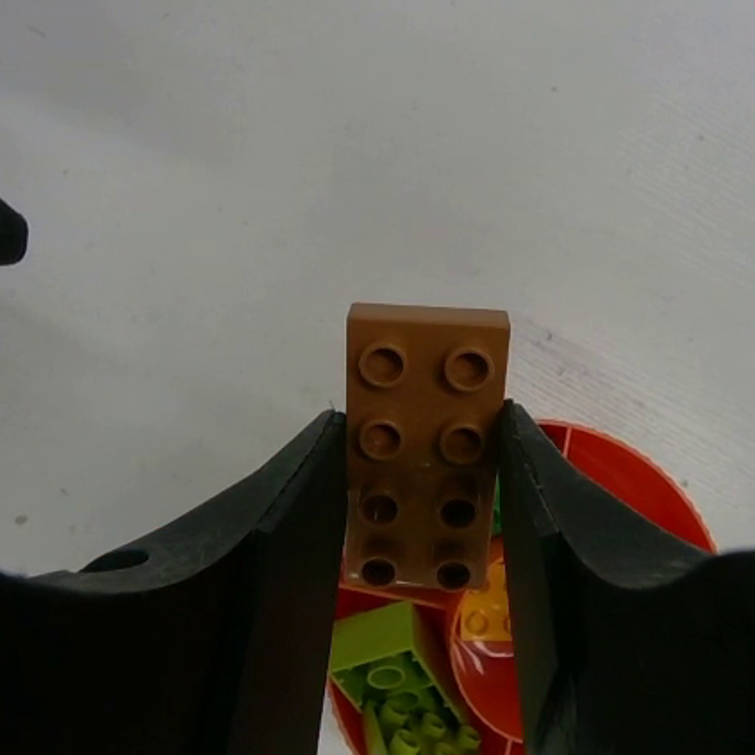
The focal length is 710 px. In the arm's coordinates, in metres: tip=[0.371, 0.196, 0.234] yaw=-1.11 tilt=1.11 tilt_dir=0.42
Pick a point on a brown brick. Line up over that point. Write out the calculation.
Brown brick: at (423, 434)
Spot straight below the gripper: (425, 422)
Error right in the picture ≈ 0.000 m
Error up in the picture ≈ -0.003 m
Picture right, in the arm's axes = (cos(yaw), sin(yaw)) = (cos(-1.11), sin(-1.11)) = (0.445, -0.896)
Picture up, in the arm's axes = (-sin(yaw), cos(yaw)) = (0.896, 0.445)
Move = error right × picture right + error up × picture up = 0.000 × (0.445, -0.896) + (-0.003) × (0.896, 0.445) = (-0.003, -0.001) m
New position = tip + move = (0.371, 0.196) + (-0.003, -0.001) = (0.368, 0.195) m
Length of the move = √((-0.003)² + (-0.001)²) = 0.003 m
Lined up already (within 0.02 m)? 0.003 < 0.02, so yes
